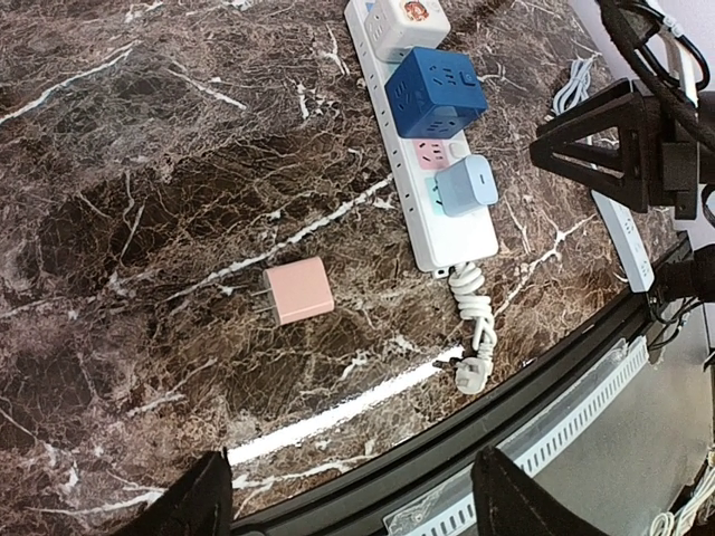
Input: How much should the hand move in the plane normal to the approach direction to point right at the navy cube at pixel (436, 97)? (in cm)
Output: Right by 6.3 centimetres; up by 9.8 centimetres
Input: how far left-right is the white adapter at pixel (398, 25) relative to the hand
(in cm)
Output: Right by 3.8 centimetres
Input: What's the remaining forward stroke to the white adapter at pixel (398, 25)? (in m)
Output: 0.277 metres
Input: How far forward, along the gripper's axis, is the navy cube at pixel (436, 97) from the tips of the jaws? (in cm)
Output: 23.4 centimetres
